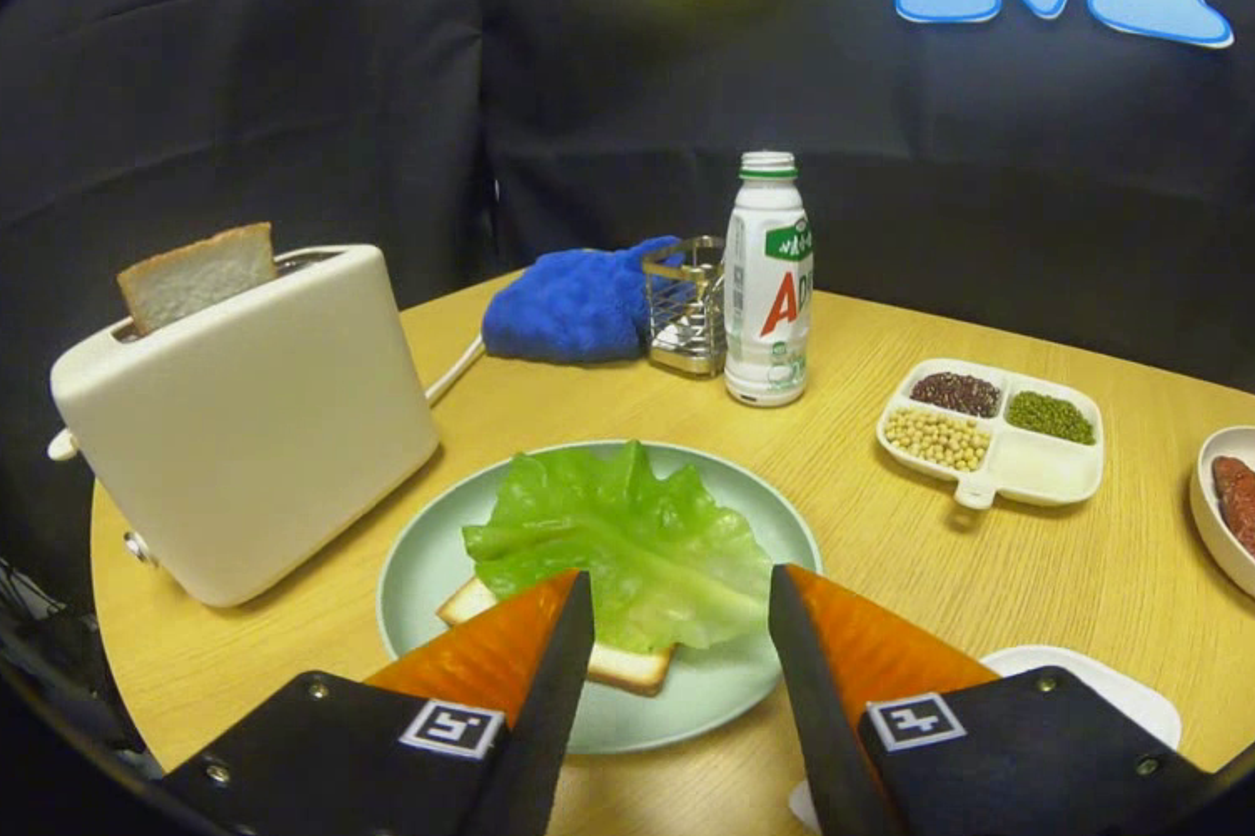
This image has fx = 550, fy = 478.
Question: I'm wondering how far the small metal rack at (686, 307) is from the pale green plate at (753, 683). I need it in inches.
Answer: 13.5 inches

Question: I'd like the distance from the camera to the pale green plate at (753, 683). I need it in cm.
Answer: 17.8 centimetres

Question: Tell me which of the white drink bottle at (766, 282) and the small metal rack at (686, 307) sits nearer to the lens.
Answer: The white drink bottle

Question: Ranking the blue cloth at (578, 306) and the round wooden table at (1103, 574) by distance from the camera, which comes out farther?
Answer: The blue cloth

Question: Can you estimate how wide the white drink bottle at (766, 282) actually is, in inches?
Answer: 2.5 inches

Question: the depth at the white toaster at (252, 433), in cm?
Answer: 20.8 centimetres

